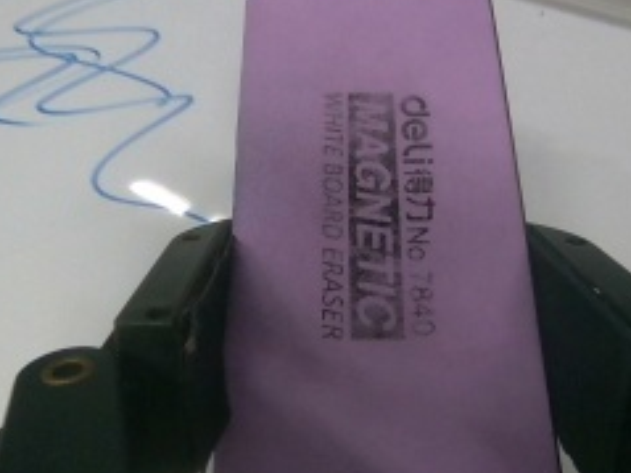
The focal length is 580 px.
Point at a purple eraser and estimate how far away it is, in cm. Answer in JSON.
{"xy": [386, 455], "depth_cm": 8.0}
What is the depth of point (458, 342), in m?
0.085
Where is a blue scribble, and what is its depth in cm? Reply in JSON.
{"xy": [75, 46], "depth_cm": 21.0}
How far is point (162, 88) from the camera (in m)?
0.198
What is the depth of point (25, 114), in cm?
19.5
